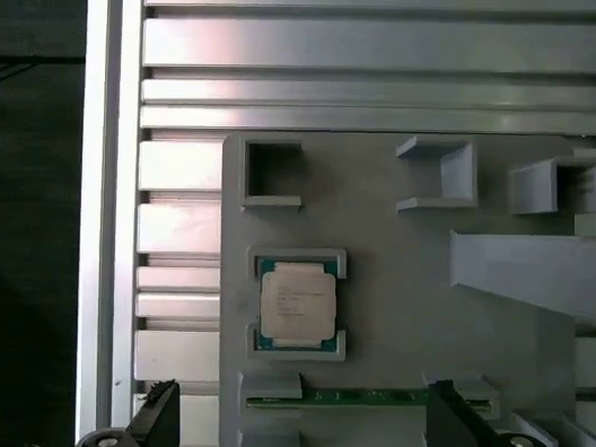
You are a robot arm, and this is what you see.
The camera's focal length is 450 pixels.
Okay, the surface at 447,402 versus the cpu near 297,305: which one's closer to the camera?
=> the surface at 447,402
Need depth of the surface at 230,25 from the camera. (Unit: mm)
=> 282 mm
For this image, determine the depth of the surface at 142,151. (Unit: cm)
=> 27.9 cm
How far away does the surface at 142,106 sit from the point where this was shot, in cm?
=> 28.0 cm
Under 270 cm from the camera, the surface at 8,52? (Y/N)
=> Y
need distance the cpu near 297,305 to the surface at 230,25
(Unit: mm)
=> 181 mm
